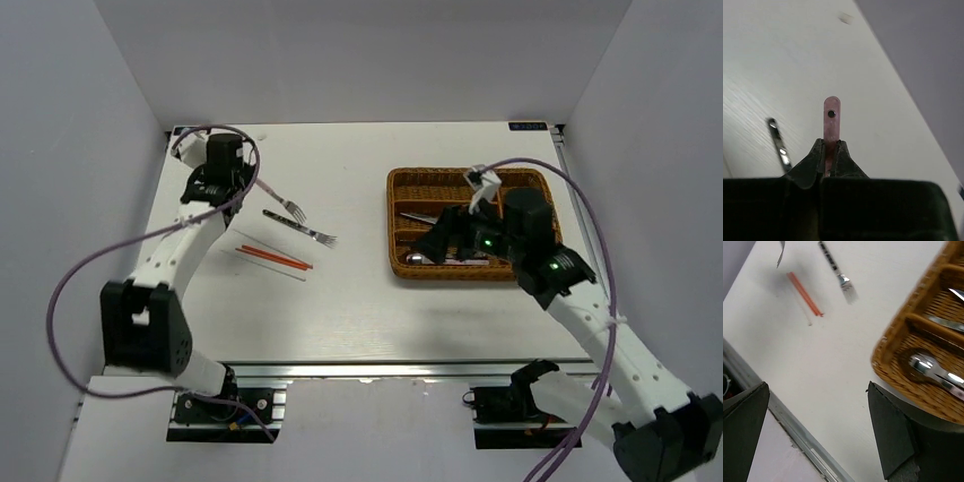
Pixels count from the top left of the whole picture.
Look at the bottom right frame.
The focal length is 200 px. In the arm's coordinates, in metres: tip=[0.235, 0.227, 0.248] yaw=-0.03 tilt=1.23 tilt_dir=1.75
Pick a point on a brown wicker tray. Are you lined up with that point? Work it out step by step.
Brown wicker tray: pixel (898, 341)
Spot straight below the gripper: (890, 407)
Error right in the picture: about 0.029 m
Error up in the picture: about 0.105 m
Picture right, in the arm's axes = (cos(yaw), sin(yaw)) = (cos(-0.03), sin(-0.03)) = (1.000, -0.030)
Picture up, in the arm's axes = (-sin(yaw), cos(yaw)) = (0.030, 1.000)
Move = error right * picture right + error up * picture up = 0.029 * (1.000, -0.030) + 0.105 * (0.030, 1.000) = (0.032, 0.104) m
New position = tip + move = (0.235, 0.227) + (0.032, 0.104) = (0.267, 0.331) m
Distance to move = sqrt(0.032^2 + 0.104^2) = 0.109 m
Lined up (within 0.02 m)? 0.109 >= 0.02, so no
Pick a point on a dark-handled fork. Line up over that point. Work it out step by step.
Dark-handled fork: pixel (836, 267)
Spot straight below the gripper: (890, 407)
Error right in the picture: about -0.095 m
Error up in the picture: about 0.327 m
Picture right, in the arm's axes = (cos(yaw), sin(yaw)) = (cos(-0.03), sin(-0.03)) = (1.000, -0.030)
Picture up, in the arm's axes = (-sin(yaw), cos(yaw)) = (0.030, 1.000)
Move = error right * picture right + error up * picture up = -0.095 * (1.000, -0.030) + 0.327 * (0.030, 1.000) = (-0.085, 0.330) m
New position = tip + move = (0.235, 0.227) + (-0.085, 0.330) = (0.150, 0.557) m
Distance to move = sqrt((-0.085)^2 + 0.330^2) = 0.341 m
Already lined up (within 0.02 m)? 0.341 >= 0.02, so no
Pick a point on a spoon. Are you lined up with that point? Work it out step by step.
Spoon: pixel (937, 373)
Spot straight below the gripper: (890, 407)
Error right in the picture: about 0.081 m
Error up in the picture: about 0.045 m
Picture right, in the arm's axes = (cos(yaw), sin(yaw)) = (cos(-0.03), sin(-0.03)) = (1.000, -0.030)
Picture up, in the arm's axes = (-sin(yaw), cos(yaw)) = (0.030, 1.000)
Move = error right * picture right + error up * picture up = 0.081 * (1.000, -0.030) + 0.045 * (0.030, 1.000) = (0.082, 0.043) m
New position = tip + move = (0.235, 0.227) + (0.082, 0.043) = (0.317, 0.270) m
Distance to move = sqrt(0.082^2 + 0.043^2) = 0.093 m
Lined up (within 0.02 m)? 0.093 >= 0.02, so no
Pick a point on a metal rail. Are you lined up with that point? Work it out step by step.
Metal rail: pixel (791, 427)
Spot straight below the gripper: (890, 407)
Error right in the picture: about -0.222 m
Error up in the picture: about -0.039 m
Picture right, in the arm's axes = (cos(yaw), sin(yaw)) = (cos(-0.03), sin(-0.03)) = (1.000, -0.030)
Picture up, in the arm's axes = (-sin(yaw), cos(yaw)) = (0.030, 1.000)
Move = error right * picture right + error up * picture up = -0.222 * (1.000, -0.030) + (-0.039) * (0.030, 1.000) = (-0.223, -0.032) m
New position = tip + move = (0.235, 0.227) + (-0.223, -0.032) = (0.012, 0.195) m
Distance to move = sqrt((-0.223)^2 + (-0.032)^2) = 0.225 m
Lined up (within 0.02 m)? 0.225 >= 0.02, so no
